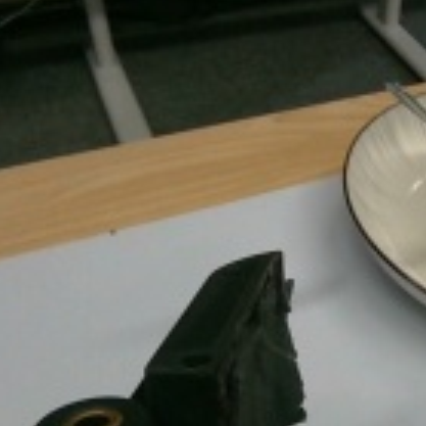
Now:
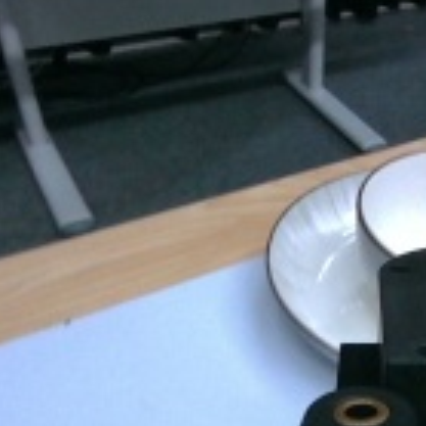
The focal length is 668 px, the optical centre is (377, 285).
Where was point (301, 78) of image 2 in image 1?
[377, 13]
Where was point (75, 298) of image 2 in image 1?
[125, 208]
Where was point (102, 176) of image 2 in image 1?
[168, 102]
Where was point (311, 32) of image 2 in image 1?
out of view
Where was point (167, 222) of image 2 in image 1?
[231, 133]
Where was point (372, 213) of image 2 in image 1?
out of view
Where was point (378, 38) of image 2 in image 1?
out of view
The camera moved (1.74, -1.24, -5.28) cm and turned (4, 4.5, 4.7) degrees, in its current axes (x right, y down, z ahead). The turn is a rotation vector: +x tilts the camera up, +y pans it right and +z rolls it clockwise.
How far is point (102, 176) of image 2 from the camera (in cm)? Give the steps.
In image 1: (168, 102)
Lens distortion: small
With the camera's turn undone = (168, 102) rotated by (-4, -4.5, -4.7) degrees = (100, 167)
Disparity in y = 167 − 176 = -9 px, too small to triangulate
Depth ≈ 153.8 cm
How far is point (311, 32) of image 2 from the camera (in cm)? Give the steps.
In image 1: out of view, so can't triangulate
Depth ≈ 175.2 cm
